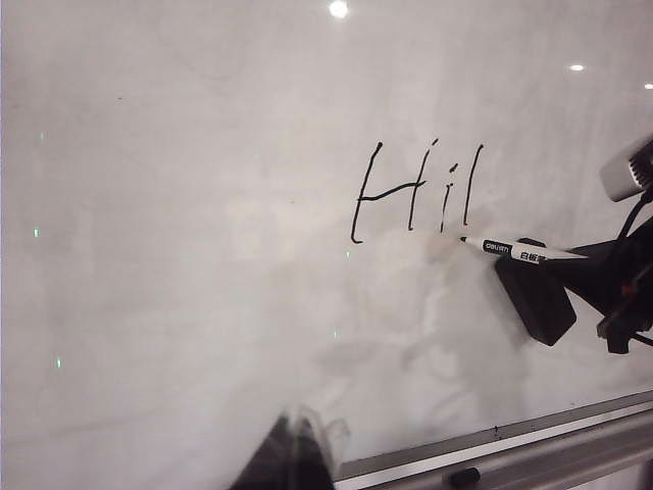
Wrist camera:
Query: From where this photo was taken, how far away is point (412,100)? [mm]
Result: 394mm
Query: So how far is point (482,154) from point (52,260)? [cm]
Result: 36.5cm
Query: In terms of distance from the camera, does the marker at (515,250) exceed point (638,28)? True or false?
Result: False
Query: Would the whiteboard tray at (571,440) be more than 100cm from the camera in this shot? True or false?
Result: False
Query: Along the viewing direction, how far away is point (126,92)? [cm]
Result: 30.4cm
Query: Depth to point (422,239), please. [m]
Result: 0.436m
